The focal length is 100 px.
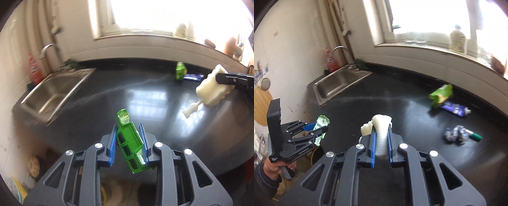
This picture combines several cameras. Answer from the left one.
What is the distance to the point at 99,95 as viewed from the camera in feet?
1.116

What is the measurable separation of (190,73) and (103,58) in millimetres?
511

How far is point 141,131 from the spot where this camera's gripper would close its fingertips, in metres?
0.034

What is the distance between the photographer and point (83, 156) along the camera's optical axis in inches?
2.71

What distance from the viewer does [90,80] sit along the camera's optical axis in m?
0.429

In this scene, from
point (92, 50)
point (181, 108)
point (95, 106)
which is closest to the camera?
point (181, 108)

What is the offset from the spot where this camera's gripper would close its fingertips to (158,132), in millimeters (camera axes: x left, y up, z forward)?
(-73, -35, 87)

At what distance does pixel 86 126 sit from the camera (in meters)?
0.242

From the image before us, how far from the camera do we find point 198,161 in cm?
4.8

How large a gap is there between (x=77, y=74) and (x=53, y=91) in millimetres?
289

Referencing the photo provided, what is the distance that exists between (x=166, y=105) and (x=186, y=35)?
1.407ft

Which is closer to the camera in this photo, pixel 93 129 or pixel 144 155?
pixel 144 155

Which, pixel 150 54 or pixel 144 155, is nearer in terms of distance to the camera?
pixel 144 155

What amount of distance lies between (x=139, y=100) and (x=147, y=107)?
0.118 feet

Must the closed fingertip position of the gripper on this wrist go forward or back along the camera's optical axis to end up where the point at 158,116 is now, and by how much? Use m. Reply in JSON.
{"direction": "forward", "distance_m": 0.123}

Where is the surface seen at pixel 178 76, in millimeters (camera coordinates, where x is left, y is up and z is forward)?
(-222, 115, 376)

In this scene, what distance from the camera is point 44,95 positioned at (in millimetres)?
523

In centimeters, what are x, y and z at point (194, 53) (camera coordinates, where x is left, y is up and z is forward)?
(-36.0, 27.1, 38.5)

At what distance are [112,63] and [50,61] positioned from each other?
0.581m

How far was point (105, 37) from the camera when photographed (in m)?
0.447

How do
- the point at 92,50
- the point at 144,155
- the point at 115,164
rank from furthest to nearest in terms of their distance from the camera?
the point at 92,50
the point at 115,164
the point at 144,155

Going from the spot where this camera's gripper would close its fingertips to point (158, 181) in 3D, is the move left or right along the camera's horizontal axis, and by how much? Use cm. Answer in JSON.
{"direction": "right", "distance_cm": 2.1}

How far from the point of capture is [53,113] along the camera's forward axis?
0.278 metres

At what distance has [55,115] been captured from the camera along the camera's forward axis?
0.273 meters

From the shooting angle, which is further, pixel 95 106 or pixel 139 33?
pixel 139 33

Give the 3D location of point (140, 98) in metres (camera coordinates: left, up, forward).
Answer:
(-0.042, 0.016, 0.312)

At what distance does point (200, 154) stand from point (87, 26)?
73.4 centimetres
